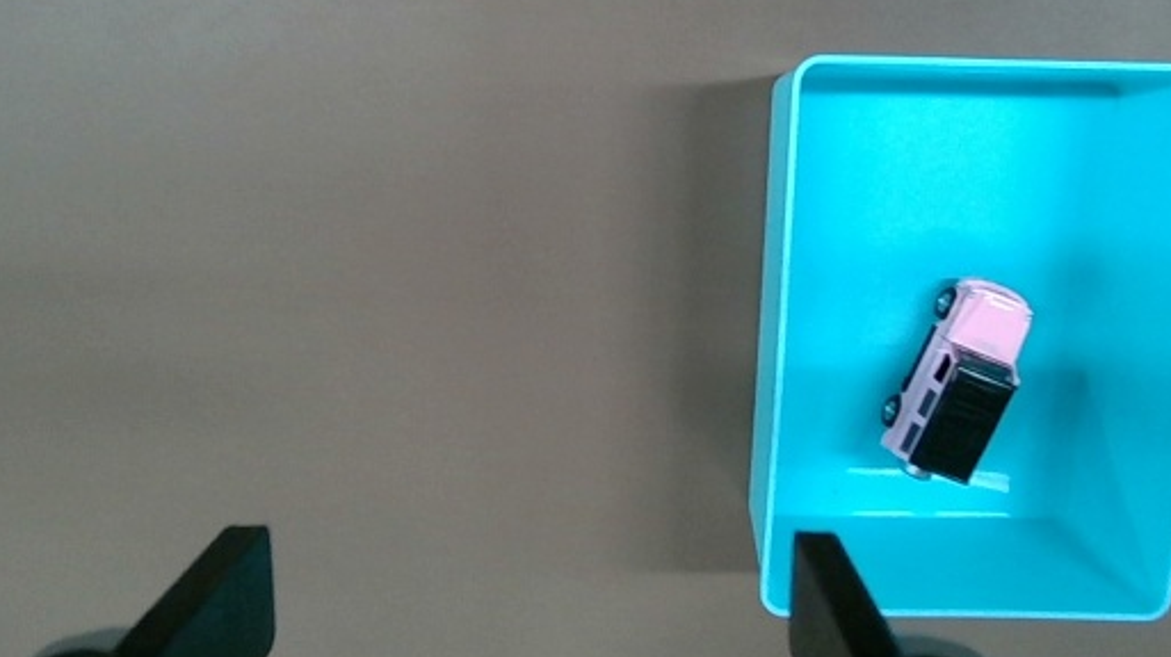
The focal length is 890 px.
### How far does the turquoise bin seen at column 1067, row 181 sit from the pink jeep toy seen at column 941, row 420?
It's about 17.0 centimeters.

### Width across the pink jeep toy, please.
Around 5.2 centimeters across.

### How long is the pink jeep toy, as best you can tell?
Probably 12.4 centimeters.

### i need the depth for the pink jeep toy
Around 50.7 centimeters.

